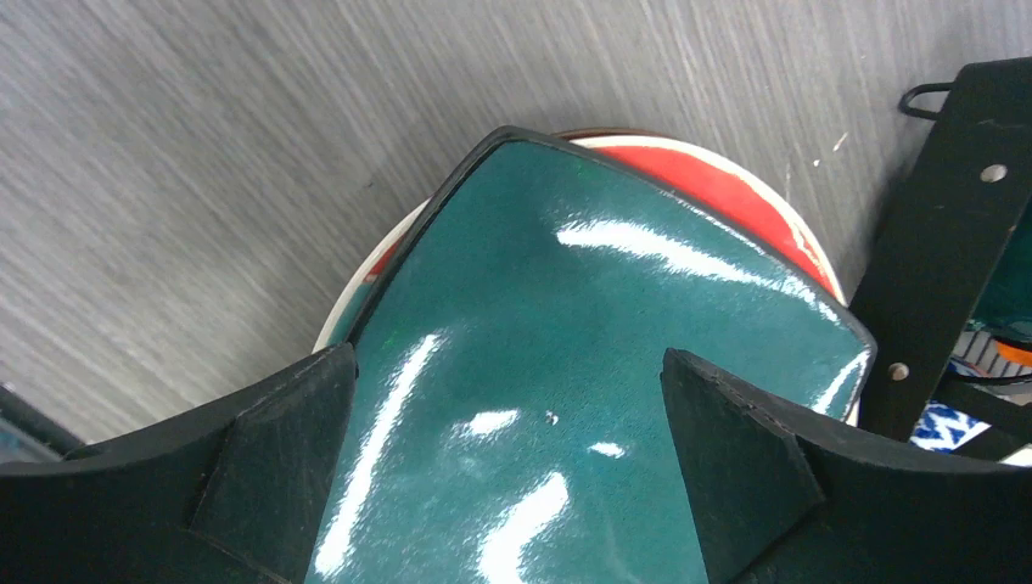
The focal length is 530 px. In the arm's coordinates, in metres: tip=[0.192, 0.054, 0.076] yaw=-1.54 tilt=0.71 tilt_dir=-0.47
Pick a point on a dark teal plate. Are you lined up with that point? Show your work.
Dark teal plate: pixel (567, 270)
Where the gripper would land if it went straight down: (483, 337)
Error right in the image ≈ 0.026 m
Error up in the image ≈ 0.021 m
Image right, in the arm's axes = (cos(yaw), sin(yaw)) = (cos(-1.54), sin(-1.54)) = (0.031, -1.000)
Image up, in the arm's axes = (-sin(yaw), cos(yaw)) = (1.000, 0.031)
Move = error right × image right + error up × image up = 0.026 × (0.031, -1.000) + 0.021 × (1.000, 0.031) = (0.022, -0.025) m
Target = tip + move = (0.192, 0.054) + (0.022, -0.025) = (0.214, 0.029) m
Distance to move = √(0.022² + (-0.025)²) = 0.033 m
Lined up (within 0.02 m)? 0.033 ≥ 0.02, so no
